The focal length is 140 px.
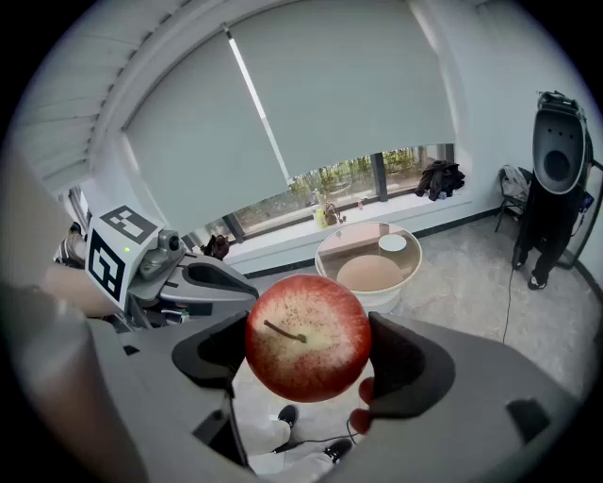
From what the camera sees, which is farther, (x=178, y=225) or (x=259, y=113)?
(x=178, y=225)

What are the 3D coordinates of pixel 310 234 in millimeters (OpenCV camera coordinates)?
(67, -76, 1376)

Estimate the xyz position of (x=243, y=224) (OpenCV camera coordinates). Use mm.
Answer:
(-796, -229, 1798)

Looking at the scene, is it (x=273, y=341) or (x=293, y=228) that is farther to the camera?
(x=293, y=228)

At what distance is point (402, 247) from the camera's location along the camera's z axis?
2.314ft

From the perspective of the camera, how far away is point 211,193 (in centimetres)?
139.0

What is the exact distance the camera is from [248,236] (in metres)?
1.789

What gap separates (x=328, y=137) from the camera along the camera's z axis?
1.071 metres

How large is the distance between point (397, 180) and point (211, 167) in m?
2.036

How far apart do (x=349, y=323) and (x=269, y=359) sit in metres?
0.044

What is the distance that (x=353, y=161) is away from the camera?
131.7 cm

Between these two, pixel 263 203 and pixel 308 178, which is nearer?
pixel 308 178

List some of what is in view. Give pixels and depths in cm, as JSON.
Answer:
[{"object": "table", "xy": [320, 259], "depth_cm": 92.0}, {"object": "apple", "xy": [306, 330], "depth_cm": 6.1}]

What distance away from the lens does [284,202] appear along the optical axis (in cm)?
160.9

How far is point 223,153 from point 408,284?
205.9 cm

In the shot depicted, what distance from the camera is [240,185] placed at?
134.1 centimetres

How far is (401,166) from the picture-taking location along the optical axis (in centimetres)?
129.3

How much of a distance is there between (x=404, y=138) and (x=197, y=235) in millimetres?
2894
